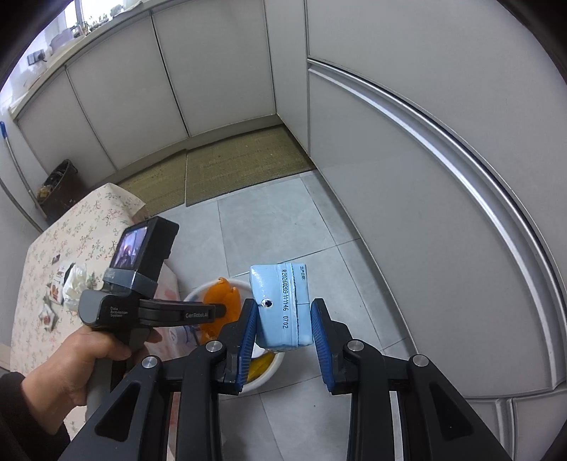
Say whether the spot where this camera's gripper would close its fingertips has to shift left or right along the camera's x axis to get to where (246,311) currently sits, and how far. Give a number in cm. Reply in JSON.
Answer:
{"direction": "left", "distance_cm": 2.1}

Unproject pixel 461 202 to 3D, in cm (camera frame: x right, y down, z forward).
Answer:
(19.5, -5.2, 17.9)

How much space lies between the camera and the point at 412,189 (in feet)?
0.855

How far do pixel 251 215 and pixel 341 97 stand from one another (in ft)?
1.382

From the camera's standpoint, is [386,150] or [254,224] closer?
[386,150]

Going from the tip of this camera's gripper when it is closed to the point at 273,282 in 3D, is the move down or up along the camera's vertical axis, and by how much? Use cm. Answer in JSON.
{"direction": "up", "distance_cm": 1.8}

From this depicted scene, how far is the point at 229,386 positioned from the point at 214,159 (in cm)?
91.0

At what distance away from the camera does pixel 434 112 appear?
16.5 cm

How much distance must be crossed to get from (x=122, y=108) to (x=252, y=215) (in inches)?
28.38

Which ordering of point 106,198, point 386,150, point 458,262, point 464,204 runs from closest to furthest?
1. point 464,204
2. point 458,262
3. point 386,150
4. point 106,198

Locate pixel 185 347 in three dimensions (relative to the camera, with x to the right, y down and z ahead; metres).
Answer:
(-0.159, 0.156, 0.298)

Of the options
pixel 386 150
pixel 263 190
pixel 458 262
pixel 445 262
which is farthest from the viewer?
pixel 263 190

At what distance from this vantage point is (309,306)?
120mm

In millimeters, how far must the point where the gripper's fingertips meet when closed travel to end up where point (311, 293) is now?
395

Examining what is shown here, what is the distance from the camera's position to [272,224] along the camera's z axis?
625 millimetres

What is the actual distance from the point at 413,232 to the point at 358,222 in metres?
0.197

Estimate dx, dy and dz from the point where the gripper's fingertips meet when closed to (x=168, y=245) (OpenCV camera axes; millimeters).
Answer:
(-105, -40, 47)

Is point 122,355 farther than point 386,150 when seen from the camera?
No

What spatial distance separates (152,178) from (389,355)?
42.27 inches

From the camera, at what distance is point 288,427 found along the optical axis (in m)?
0.353

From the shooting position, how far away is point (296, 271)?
12.7cm

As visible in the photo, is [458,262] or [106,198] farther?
[106,198]

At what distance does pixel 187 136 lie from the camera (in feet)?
2.615

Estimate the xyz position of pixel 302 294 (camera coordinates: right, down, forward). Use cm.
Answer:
(1.0, 2.5, 12.2)

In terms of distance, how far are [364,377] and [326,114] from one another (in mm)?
515

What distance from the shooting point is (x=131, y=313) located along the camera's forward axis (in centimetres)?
12.6

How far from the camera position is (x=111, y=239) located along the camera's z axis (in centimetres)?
31.8
